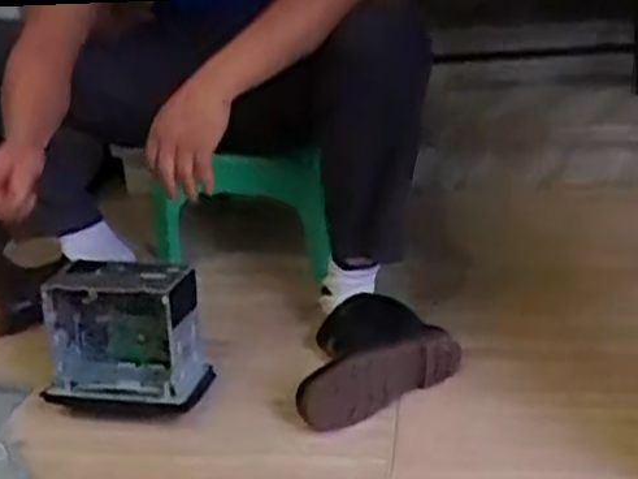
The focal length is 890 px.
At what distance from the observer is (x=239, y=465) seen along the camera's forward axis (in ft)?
3.440

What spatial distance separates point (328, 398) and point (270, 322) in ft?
0.753

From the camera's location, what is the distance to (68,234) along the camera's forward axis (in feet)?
4.096

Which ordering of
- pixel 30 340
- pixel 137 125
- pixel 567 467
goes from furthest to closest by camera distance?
pixel 30 340 > pixel 137 125 > pixel 567 467

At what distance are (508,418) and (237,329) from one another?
1.271 feet

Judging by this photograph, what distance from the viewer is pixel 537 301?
1.227 m

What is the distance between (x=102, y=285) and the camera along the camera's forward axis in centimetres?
105.6

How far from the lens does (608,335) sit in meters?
1.142

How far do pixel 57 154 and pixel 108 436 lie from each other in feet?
1.272

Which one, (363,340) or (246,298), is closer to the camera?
(363,340)

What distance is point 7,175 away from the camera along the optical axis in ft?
3.101

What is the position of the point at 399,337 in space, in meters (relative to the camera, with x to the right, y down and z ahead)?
(0.095, 0.116, 1.056)

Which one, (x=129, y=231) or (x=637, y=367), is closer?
(x=637, y=367)

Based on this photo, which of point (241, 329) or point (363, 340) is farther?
point (241, 329)

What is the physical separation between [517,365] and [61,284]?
0.580m

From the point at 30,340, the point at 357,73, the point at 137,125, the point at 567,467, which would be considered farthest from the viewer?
the point at 30,340

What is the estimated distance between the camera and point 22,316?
49.03 inches

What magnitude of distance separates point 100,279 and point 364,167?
0.342 meters

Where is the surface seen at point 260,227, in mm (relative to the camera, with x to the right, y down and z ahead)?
(-84, -18, 1280)

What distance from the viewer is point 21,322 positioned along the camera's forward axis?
1.257 m

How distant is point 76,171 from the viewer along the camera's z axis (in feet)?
4.068

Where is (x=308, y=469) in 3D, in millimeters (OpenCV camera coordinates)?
(-12, 264, 1030)

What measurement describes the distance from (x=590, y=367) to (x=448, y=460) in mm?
230
